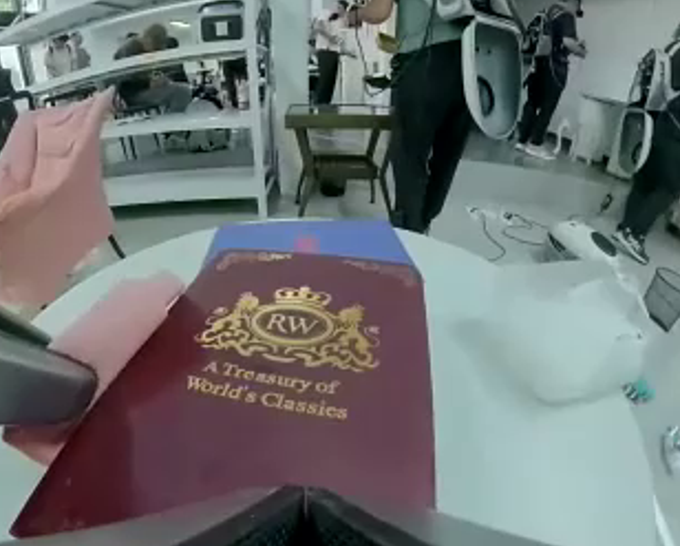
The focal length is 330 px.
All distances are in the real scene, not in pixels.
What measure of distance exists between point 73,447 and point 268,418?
8.9 cm

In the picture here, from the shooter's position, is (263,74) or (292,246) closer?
(292,246)

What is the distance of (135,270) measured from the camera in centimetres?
31.8

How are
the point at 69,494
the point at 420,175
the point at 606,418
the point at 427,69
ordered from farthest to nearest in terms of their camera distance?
the point at 420,175
the point at 427,69
the point at 606,418
the point at 69,494

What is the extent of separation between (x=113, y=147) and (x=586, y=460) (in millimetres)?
3607

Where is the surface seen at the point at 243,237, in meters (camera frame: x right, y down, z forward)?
(-0.110, -0.043, 0.379)

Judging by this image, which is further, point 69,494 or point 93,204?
point 93,204

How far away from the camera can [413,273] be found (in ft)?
0.782

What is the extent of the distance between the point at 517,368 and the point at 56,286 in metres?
1.453

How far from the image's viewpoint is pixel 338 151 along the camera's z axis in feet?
7.290

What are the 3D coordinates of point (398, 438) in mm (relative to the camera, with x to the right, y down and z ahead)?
(25, 67, 126)

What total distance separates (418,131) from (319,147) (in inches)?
39.23

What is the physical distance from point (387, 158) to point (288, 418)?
5.844 ft

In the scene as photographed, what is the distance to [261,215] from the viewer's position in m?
2.080

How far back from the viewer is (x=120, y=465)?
0.103 m

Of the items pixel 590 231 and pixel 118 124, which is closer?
pixel 590 231

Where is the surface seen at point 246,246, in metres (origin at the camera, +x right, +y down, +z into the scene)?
(-0.102, -0.030, 0.358)

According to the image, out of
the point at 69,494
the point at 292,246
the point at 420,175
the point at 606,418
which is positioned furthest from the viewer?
the point at 420,175

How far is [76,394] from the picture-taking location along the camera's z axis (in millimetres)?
108

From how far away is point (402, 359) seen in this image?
16.6cm

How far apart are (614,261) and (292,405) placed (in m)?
1.968

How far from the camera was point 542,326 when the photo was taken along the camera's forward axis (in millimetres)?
207

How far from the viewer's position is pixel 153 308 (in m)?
0.152
